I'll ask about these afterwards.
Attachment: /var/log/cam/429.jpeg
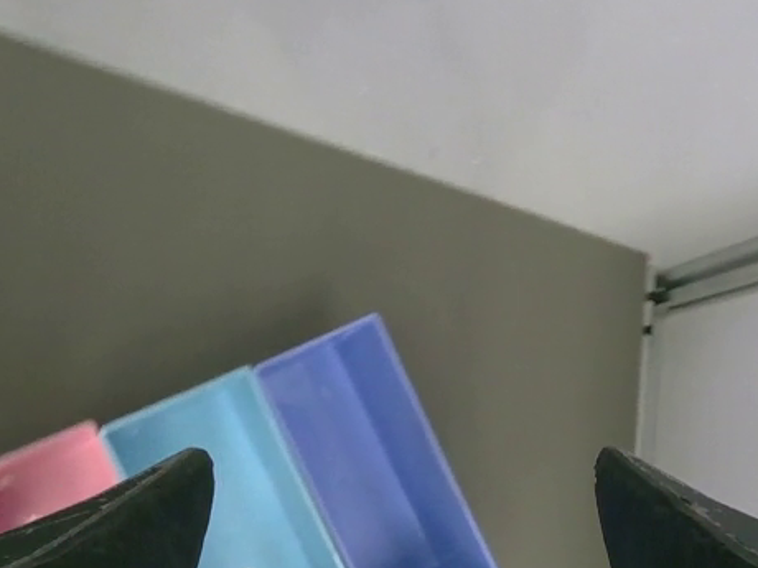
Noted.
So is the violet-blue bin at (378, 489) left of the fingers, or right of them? Looks like left.
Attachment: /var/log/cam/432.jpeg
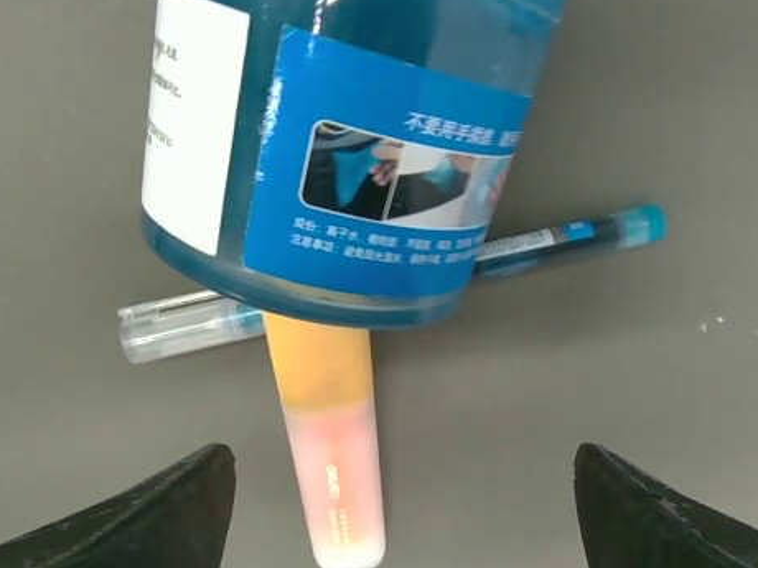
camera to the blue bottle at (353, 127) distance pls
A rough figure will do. The blue bottle at (353, 127) sits about 9 centimeters away.
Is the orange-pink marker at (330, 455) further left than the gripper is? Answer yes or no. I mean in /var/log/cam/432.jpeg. yes
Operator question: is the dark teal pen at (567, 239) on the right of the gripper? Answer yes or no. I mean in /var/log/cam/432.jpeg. yes
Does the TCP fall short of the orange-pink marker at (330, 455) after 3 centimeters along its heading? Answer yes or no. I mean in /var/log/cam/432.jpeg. no
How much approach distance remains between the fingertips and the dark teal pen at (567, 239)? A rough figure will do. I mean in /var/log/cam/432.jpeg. Roughly 5 centimeters ahead of the tips.
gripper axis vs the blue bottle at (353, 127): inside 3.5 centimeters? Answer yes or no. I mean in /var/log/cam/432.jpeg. no
